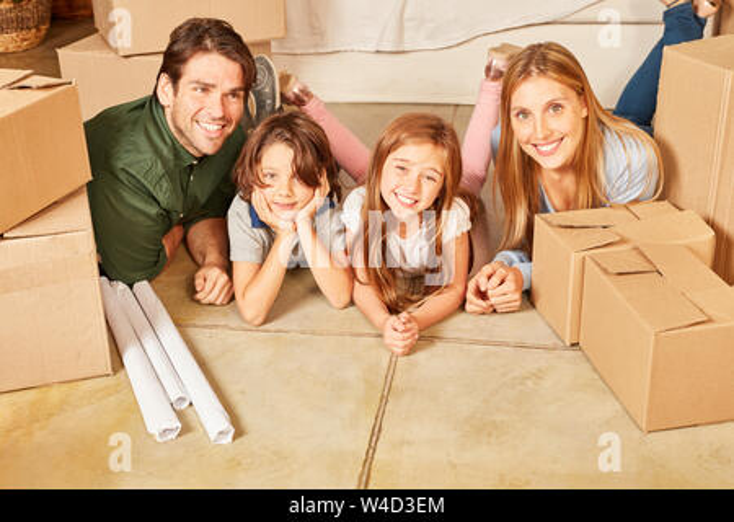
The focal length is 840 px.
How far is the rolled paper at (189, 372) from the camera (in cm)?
149.6
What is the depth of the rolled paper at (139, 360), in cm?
147.5
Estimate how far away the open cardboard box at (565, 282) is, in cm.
158.4
